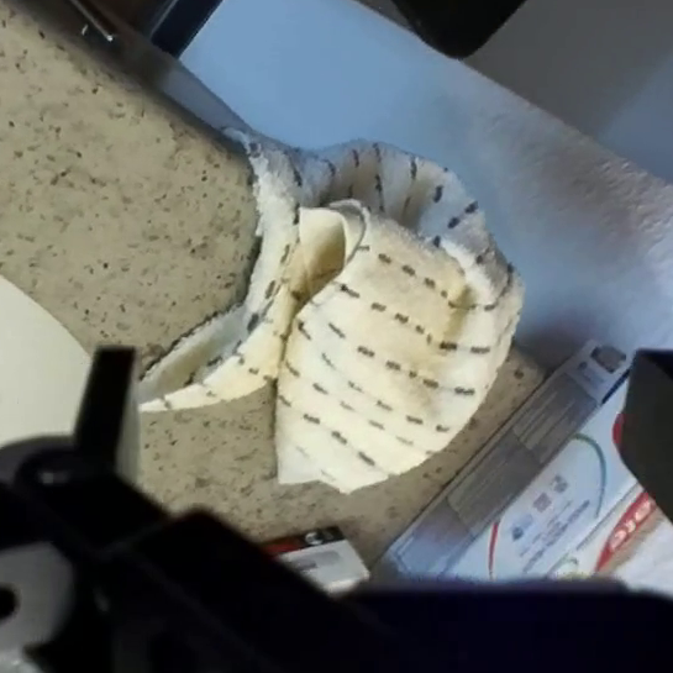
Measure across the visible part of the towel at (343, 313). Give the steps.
True size ≈ 20.0 cm
Opposite edges: (281, 481), (404, 153)
Apparent size = √((404 − 281)² + (481 − 153)²) = 350 px
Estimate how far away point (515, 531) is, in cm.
56.2
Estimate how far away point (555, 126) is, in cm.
73.9
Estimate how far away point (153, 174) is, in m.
0.395
